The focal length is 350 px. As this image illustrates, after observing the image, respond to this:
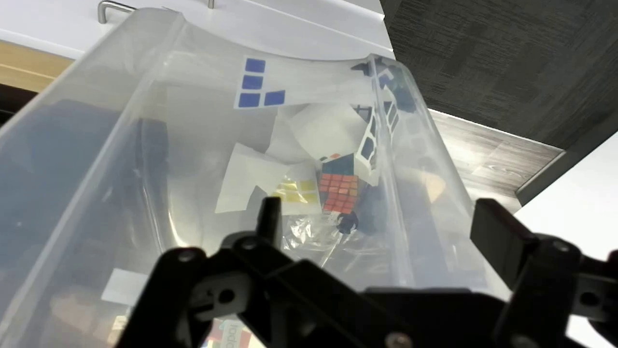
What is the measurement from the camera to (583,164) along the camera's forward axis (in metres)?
1.561

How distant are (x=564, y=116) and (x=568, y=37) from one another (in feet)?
1.250

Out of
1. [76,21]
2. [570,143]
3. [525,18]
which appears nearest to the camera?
[76,21]

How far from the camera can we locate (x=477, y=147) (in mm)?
1611

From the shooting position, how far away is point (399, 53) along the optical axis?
1.273 metres

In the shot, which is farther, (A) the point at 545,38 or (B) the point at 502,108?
(B) the point at 502,108

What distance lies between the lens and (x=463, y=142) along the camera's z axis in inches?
62.53

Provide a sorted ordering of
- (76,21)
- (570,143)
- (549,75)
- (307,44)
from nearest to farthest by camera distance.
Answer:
(76,21) → (307,44) → (549,75) → (570,143)

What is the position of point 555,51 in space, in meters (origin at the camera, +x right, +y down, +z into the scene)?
(0.881, -0.445, 1.276)

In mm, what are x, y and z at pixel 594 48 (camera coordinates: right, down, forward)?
(1014, -454, 1270)

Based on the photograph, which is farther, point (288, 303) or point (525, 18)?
point (525, 18)

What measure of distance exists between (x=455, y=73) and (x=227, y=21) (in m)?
1.040

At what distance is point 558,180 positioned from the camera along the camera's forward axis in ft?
5.447

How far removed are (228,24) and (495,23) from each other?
1.032 meters

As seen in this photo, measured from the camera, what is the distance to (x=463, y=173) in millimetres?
1731

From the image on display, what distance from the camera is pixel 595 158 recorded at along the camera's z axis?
151.8 cm

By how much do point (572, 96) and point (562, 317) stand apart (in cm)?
170.1

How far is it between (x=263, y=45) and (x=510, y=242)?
1.606 feet

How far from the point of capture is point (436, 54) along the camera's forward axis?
1280mm

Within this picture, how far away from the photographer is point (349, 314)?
0.078 metres

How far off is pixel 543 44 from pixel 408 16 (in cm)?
50.8

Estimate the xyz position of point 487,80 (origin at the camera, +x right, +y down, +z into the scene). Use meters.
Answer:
(0.675, -0.363, 1.359)

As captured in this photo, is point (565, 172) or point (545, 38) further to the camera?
point (565, 172)
